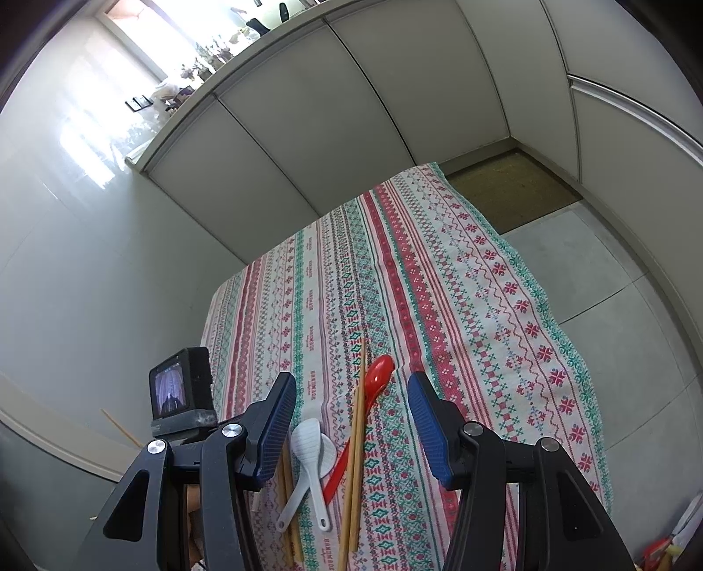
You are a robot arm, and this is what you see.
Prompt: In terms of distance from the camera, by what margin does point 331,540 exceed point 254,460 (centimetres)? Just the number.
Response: 14.3

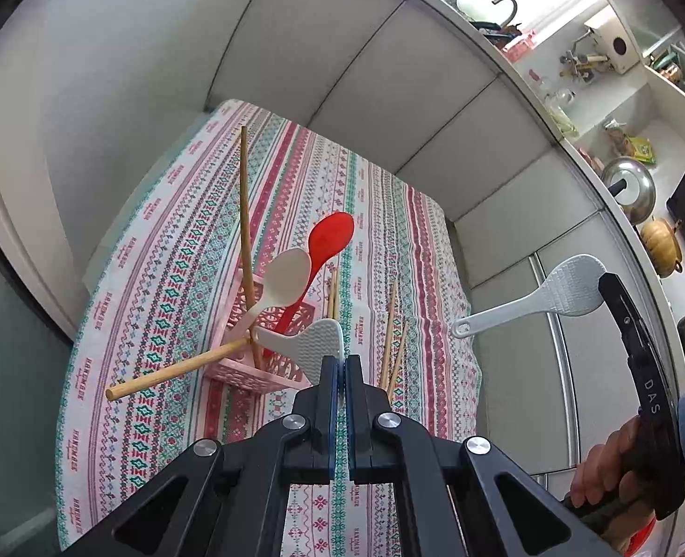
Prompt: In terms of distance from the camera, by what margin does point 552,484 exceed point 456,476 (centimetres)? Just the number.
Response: 43.6

